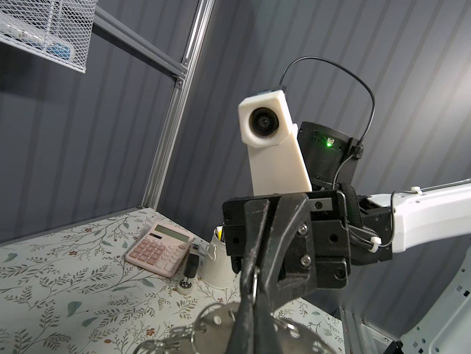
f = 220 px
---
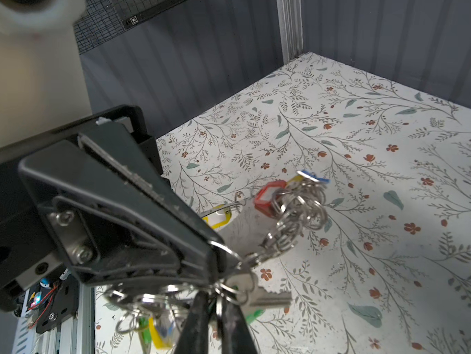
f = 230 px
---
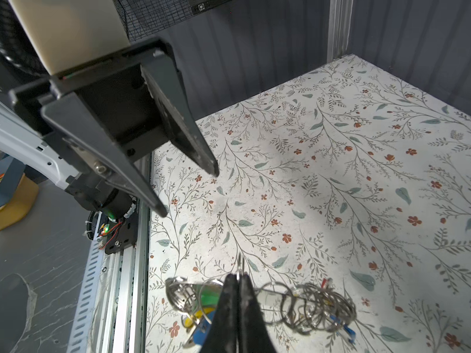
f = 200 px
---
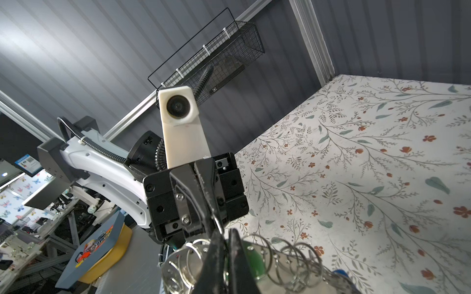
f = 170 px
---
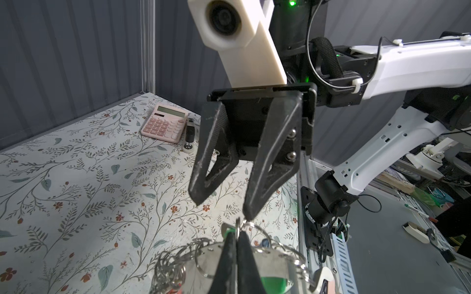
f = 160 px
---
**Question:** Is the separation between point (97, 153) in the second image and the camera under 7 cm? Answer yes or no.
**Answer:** No.

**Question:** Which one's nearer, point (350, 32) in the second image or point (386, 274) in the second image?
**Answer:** Point (386, 274) in the second image.

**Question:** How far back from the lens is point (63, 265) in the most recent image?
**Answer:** 26.7 cm.

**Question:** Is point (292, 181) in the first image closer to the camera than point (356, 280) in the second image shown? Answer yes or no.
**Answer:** Yes.

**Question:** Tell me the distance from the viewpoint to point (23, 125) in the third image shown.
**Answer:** 33.9 cm.

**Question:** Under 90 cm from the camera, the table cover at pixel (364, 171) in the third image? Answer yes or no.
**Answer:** Yes.

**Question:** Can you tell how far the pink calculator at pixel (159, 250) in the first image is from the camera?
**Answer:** 57.2 cm.

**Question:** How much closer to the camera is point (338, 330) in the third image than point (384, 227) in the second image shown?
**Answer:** 7.5 cm.

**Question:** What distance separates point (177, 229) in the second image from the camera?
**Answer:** 7.8 cm.

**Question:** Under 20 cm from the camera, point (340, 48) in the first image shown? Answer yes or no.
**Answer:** No.

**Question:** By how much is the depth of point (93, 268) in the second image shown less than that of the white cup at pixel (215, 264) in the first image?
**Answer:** 43.0 cm.

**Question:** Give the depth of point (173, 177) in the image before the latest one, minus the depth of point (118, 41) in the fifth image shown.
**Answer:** -41.0 cm.

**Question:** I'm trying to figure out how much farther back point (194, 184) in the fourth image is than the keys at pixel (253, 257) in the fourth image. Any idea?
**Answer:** 2.3 cm.

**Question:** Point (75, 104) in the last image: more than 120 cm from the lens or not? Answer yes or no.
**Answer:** No.

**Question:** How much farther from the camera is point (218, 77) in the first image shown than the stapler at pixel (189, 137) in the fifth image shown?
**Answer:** 21.9 cm.

